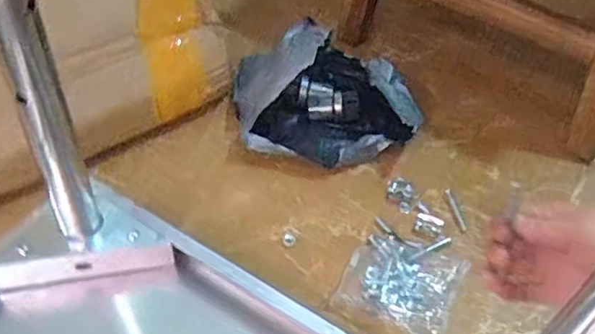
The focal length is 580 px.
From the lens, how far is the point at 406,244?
612 millimetres

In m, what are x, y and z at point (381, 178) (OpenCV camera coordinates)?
(0.100, 0.014, 0.683)

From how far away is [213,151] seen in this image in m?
0.71

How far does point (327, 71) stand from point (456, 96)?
0.19 m

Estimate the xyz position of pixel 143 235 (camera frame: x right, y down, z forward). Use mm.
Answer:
(-148, 66, 563)

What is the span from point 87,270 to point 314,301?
0.22m

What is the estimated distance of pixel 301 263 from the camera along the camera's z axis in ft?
1.96

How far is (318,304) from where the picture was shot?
572 millimetres

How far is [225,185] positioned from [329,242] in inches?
5.75

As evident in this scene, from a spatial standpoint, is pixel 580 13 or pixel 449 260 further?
pixel 580 13

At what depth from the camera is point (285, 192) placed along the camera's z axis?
681mm

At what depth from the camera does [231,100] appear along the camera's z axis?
0.74 metres

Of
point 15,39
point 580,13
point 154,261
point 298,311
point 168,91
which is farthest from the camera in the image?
point 580,13

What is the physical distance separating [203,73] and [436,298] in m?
0.38

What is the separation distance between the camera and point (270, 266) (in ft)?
1.96

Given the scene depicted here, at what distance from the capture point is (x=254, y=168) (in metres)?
0.69

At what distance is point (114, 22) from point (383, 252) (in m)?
0.80

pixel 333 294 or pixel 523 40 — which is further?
pixel 523 40

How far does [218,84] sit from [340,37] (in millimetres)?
296

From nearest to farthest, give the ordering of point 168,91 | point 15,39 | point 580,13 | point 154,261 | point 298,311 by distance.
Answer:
point 15,39, point 298,311, point 154,261, point 168,91, point 580,13

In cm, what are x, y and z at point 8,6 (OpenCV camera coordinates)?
(-18.9, -10.5, 38.4)

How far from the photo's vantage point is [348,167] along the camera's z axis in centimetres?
69.2

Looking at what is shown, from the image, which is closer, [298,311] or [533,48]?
[298,311]
